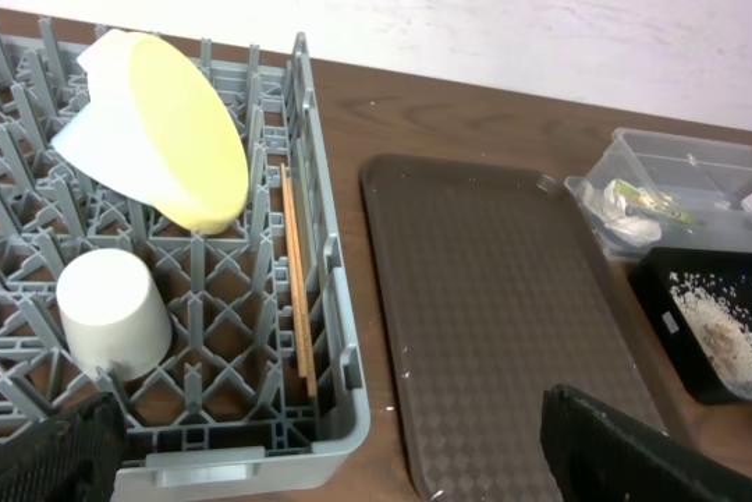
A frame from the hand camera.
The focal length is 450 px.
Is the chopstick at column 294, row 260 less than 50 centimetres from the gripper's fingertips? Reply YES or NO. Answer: YES
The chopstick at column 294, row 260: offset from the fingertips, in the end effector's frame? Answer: 3.2 centimetres left, 12.7 centimetres down, 31.9 centimetres forward
